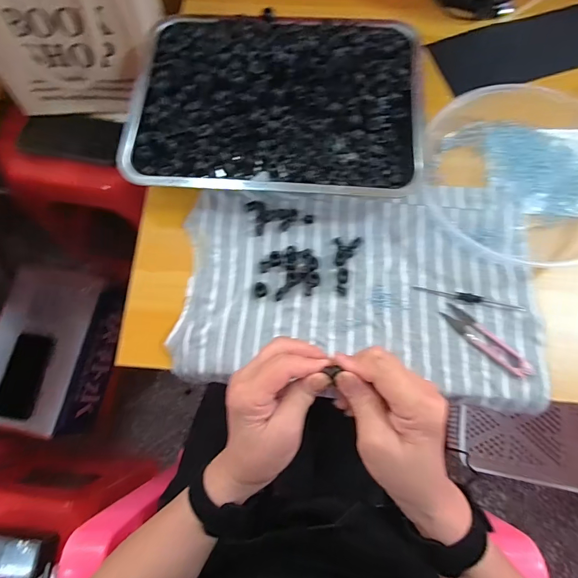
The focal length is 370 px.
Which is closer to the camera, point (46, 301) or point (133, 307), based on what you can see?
point (133, 307)

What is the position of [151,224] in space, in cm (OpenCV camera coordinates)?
(-16.6, -7.6, 44.0)

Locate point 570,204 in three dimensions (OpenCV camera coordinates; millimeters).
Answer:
(326, -98, 455)

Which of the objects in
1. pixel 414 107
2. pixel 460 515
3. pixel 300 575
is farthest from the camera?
pixel 414 107

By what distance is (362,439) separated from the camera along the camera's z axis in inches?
10.97

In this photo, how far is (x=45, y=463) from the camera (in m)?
0.768

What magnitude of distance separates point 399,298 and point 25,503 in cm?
66.2

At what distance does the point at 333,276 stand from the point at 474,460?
28.13 inches

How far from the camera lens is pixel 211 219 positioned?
17.39 inches

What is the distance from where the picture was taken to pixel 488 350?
0.403 metres

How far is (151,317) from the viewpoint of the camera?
17.00 inches

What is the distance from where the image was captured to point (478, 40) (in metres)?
0.580

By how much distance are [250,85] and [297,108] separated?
2.43 inches

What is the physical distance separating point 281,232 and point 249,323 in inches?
4.47

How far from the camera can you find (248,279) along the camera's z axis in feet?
1.389

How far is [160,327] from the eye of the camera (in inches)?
17.27

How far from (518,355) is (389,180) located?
9.17 inches

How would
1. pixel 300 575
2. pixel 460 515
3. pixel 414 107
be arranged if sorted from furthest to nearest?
pixel 414 107, pixel 300 575, pixel 460 515

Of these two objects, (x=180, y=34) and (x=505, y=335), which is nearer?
(x=505, y=335)

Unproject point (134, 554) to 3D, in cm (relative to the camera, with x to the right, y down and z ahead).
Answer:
(-13.1, 22.5, 30.6)

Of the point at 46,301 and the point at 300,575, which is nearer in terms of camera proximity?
the point at 300,575

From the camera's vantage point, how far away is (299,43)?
0.443 metres

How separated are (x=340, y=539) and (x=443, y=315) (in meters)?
0.274
